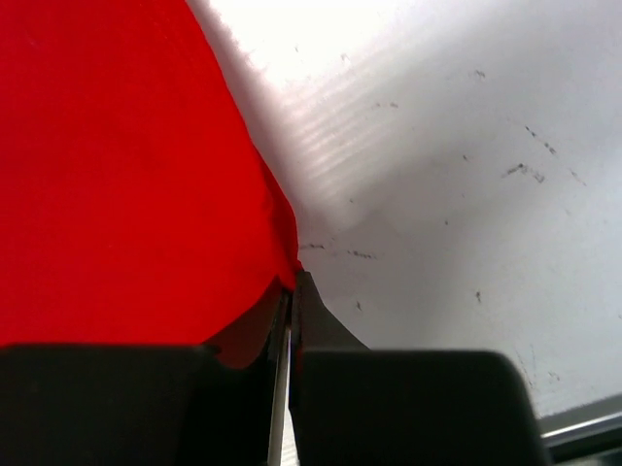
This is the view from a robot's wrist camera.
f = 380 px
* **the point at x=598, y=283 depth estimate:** 15.5 cm
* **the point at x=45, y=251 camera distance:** 16.2 cm
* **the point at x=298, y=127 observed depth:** 13.8 cm
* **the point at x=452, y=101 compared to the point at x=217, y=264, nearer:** The point at x=452, y=101
